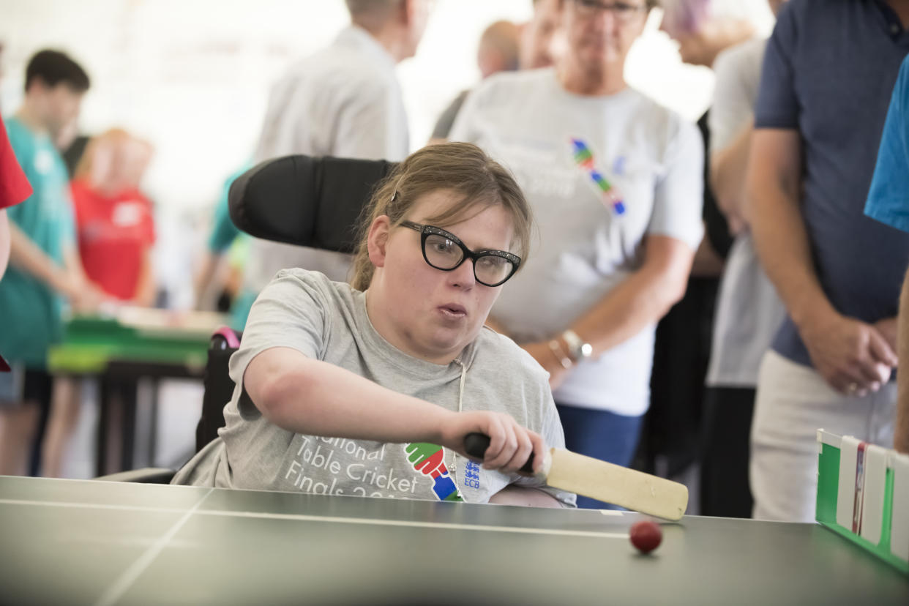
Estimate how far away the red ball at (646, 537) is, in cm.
207.4
